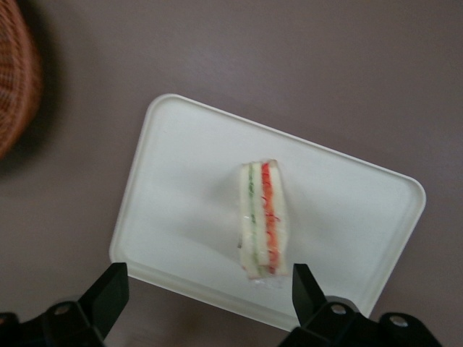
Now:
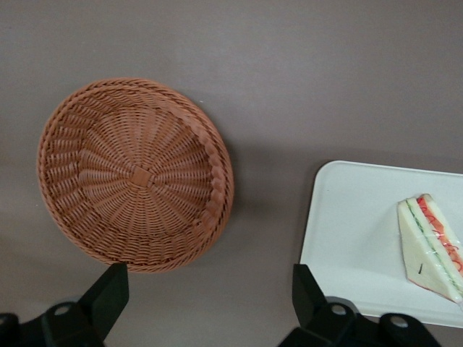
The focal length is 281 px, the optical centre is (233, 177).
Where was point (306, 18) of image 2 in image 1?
out of view
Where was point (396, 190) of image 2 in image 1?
[241, 148]
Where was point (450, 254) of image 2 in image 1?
[267, 224]
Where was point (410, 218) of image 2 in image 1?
[245, 182]
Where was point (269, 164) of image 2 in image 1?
[102, 85]
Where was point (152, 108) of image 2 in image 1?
out of view
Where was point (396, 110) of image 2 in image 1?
[252, 51]
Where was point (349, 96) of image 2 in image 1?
[201, 22]
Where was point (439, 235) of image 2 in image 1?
[266, 203]
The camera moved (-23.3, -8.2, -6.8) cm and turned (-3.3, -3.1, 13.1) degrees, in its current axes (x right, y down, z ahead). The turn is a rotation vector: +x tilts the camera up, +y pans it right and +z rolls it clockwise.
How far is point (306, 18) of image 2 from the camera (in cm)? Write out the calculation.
In image 1: out of view, so can't triangulate
Depth ≈ 38.2 cm
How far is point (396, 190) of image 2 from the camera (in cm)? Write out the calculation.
In image 1: (241, 148)
Lens distortion: small
With the camera's turn undone = (241, 148) rotated by (3.3, 3.1, -13.1) degrees = (248, 129)
Disparity in x = 248 - 396 = -148 px
Pixels from centre = 248 - 233 = 15 px
Depth = (focal length × move right - pixels from centre × move ahead) / disparity = (281 × (-23.3) - 15 × (-6.8)) / (-148) = (-6547.3 - (-102)) / (-148) = -6445.3 / (-148) = 43.5 cm
